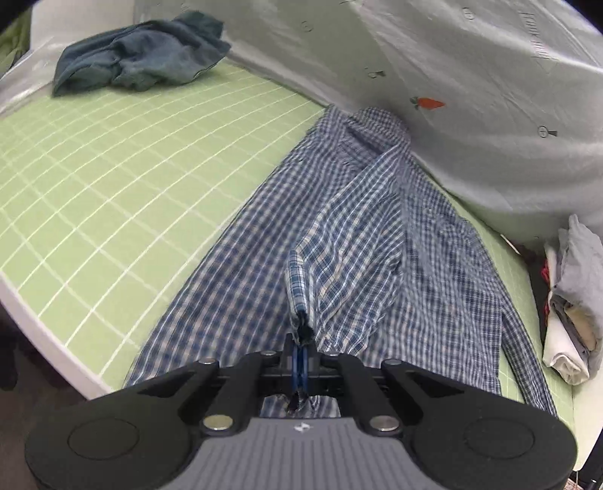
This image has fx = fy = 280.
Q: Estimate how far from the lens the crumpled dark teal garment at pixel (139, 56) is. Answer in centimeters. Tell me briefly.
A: 34.8 cm or so.
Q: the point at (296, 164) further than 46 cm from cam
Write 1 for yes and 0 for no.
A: 0
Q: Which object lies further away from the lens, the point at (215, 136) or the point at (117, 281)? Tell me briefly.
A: The point at (215, 136) is further away.
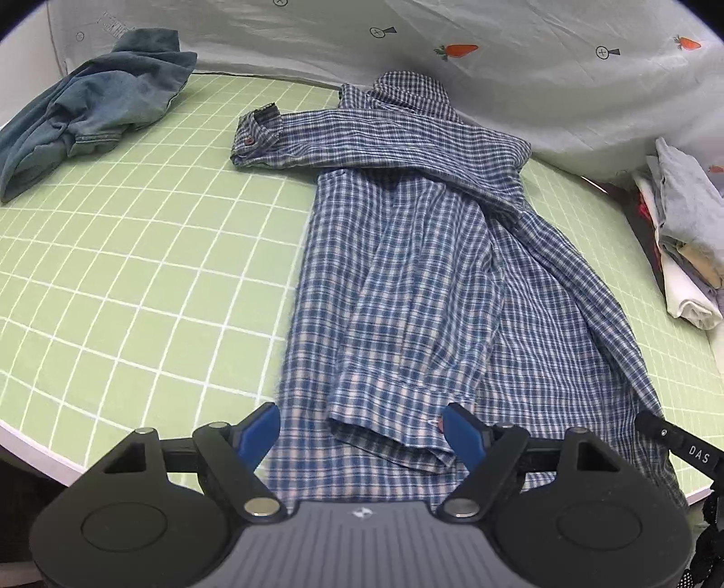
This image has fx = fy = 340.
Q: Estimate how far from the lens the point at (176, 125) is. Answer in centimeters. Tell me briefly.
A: 36.7 cm or so.
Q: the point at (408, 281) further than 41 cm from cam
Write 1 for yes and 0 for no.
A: 0
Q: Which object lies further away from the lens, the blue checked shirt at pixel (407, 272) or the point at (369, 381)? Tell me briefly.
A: The blue checked shirt at pixel (407, 272) is further away.
